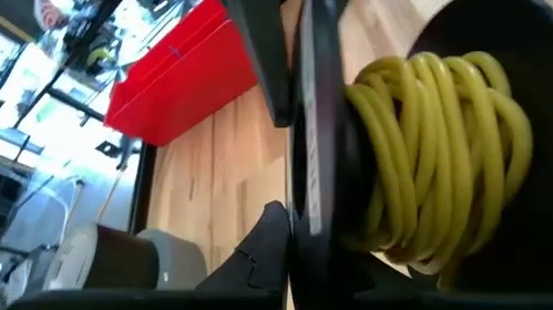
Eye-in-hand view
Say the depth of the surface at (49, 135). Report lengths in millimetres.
Measured from the camera, the surface at (49, 135) is 3714 mm away.
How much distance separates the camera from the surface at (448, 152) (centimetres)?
The estimated depth of the surface at (448, 152) from the camera is 8.0 cm.
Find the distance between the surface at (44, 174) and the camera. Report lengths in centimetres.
In this image, the depth of the surface at (44, 174) is roughly 392.1 cm.
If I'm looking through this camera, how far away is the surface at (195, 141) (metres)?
The z-distance from the camera to the surface at (195, 141) is 0.551 m.
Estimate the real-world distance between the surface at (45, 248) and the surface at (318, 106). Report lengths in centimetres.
The 3D distance between the surface at (45, 248) and the surface at (318, 106) comes to 356.6 cm.
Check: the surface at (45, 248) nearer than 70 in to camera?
no
